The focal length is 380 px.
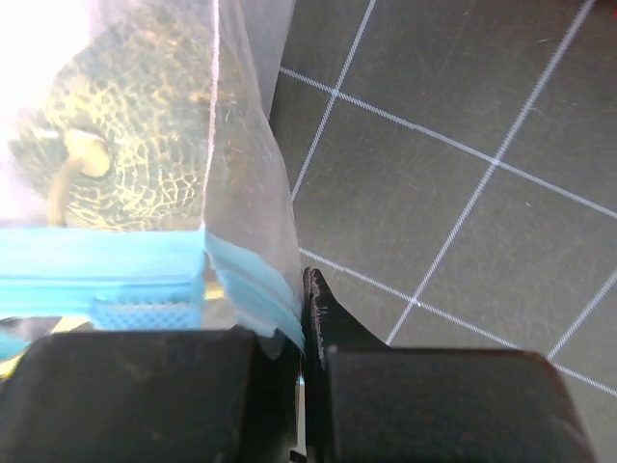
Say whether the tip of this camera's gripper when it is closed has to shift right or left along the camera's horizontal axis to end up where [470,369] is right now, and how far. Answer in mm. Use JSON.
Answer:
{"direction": "right", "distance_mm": 17}

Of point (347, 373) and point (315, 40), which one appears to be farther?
point (315, 40)

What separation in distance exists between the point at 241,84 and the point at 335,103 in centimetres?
6.1

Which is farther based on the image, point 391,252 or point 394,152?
point 391,252

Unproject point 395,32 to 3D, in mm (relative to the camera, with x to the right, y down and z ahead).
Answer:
(51, -117, 222)

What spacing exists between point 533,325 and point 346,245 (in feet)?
0.467

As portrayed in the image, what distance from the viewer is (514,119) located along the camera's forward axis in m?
0.225

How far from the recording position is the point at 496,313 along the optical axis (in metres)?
0.264

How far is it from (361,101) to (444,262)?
12.2 cm

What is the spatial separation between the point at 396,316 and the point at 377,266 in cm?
4.2

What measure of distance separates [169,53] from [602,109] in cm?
26.6

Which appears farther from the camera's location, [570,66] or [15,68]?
[15,68]

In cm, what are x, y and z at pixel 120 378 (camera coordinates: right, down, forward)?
(-1.6, 1.3, 3.2)

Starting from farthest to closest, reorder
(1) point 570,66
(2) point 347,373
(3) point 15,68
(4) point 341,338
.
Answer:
(3) point 15,68 > (1) point 570,66 > (4) point 341,338 > (2) point 347,373

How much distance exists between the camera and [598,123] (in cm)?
21.8

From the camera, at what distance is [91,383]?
0.104 feet

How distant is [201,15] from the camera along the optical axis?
0.774 feet

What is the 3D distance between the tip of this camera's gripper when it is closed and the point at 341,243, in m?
0.122

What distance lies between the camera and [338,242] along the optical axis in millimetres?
268

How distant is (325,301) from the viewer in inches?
4.05

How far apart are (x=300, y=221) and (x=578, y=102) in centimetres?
18.3

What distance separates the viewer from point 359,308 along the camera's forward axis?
0.923ft

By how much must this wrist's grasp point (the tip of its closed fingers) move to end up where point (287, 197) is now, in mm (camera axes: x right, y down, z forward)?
(-12, -41, 110)

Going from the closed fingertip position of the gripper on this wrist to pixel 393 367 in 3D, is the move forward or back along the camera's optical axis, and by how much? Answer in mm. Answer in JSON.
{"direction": "back", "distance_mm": 114}

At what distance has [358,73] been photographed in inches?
9.14

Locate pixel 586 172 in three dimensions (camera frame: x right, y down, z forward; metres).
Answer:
(0.168, -0.036, 0.226)

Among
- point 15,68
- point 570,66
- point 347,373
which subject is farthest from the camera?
point 15,68
